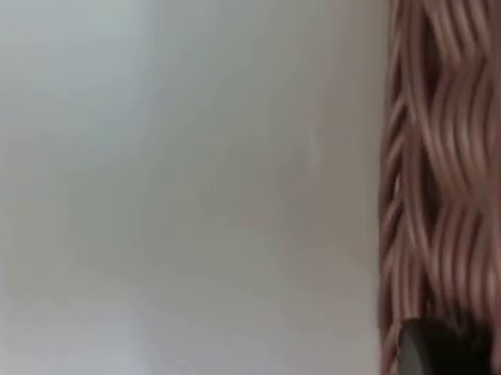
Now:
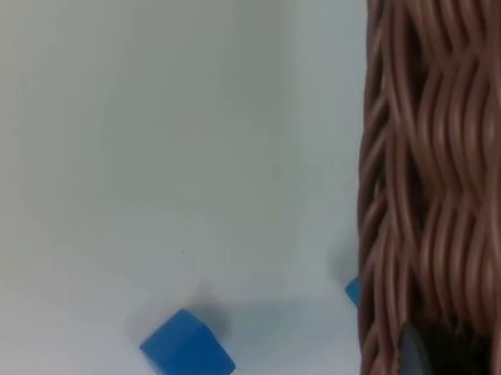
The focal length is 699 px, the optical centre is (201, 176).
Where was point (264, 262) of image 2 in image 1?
out of view
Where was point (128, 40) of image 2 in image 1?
out of view
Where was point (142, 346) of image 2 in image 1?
out of view
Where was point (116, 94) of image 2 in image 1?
out of view
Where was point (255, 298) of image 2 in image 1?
out of view
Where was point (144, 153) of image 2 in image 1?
out of view
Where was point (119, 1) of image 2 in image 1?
out of view
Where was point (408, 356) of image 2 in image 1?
on the gripper
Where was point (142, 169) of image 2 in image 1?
out of view
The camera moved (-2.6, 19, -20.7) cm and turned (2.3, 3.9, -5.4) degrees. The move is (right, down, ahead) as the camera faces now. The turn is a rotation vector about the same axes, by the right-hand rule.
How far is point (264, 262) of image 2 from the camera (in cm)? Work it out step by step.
In image 1: out of view, so can't triangulate
Depth by eye ≈ 36.9 cm
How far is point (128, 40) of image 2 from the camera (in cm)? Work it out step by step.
In image 1: out of view, so can't triangulate
Depth by eye ≈ 33.3 cm
